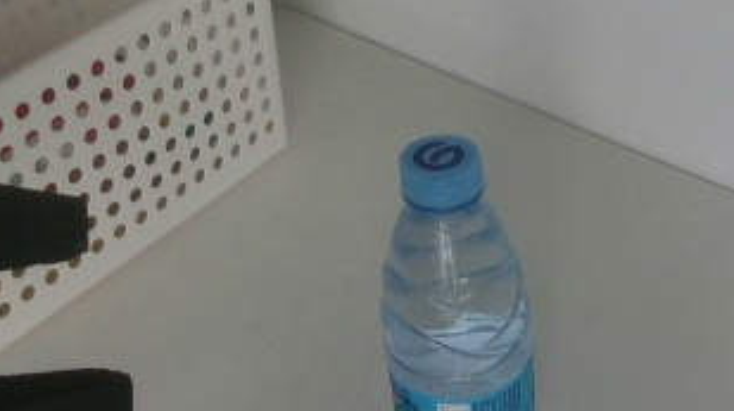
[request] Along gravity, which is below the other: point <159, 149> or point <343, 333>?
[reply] point <343, 333>
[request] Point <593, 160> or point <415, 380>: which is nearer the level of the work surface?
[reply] point <593, 160>
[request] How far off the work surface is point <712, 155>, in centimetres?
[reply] approx. 3.0cm
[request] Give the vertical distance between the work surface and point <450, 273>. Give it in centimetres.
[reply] approx. 11.9cm
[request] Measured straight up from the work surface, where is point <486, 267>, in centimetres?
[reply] approx. 11.8cm
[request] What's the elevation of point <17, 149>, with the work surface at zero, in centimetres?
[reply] approx. 11.2cm
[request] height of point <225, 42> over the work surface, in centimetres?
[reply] approx. 10.1cm
